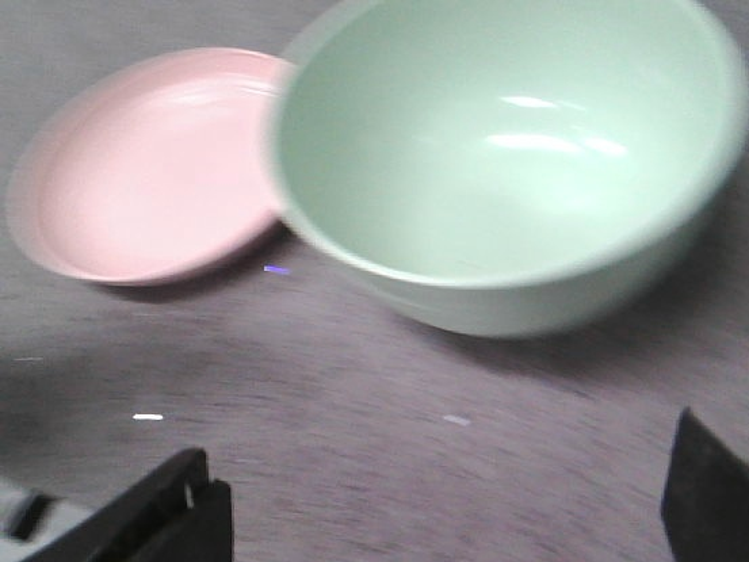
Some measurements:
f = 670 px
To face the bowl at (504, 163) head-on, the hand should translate 0.036 m to the right and 0.018 m up.
